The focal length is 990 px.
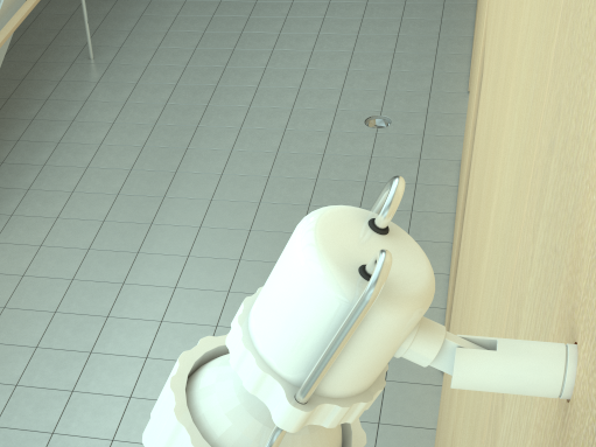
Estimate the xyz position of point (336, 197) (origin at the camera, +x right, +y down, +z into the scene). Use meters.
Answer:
(0.24, -0.15, 6.66)

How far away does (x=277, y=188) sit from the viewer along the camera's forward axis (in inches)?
267

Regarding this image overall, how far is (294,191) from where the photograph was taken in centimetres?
674

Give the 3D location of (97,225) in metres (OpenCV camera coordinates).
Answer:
(-1.29, 0.01, 6.46)

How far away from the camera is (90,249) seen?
624 cm

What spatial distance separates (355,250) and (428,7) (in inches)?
350

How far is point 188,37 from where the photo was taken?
29.0ft

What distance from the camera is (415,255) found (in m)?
0.48

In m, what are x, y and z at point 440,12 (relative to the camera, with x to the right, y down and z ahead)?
(1.15, -1.69, 9.04)

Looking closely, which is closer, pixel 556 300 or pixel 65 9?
pixel 556 300

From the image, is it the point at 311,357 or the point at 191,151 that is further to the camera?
the point at 191,151

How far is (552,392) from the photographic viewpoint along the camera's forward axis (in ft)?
1.58

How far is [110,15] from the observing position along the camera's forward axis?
9294 mm

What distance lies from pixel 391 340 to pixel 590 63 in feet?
0.71

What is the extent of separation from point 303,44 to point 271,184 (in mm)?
2149

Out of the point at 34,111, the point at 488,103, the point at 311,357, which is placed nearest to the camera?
the point at 311,357

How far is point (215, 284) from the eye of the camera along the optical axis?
5.90 meters

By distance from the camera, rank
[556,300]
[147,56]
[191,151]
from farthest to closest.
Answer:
[147,56]
[191,151]
[556,300]

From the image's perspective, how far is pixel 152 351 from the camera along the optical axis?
5.39 metres

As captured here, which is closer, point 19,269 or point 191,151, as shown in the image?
point 19,269

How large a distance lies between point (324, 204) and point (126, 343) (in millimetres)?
1766

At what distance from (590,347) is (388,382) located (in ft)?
15.7

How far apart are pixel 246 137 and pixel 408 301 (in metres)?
6.96
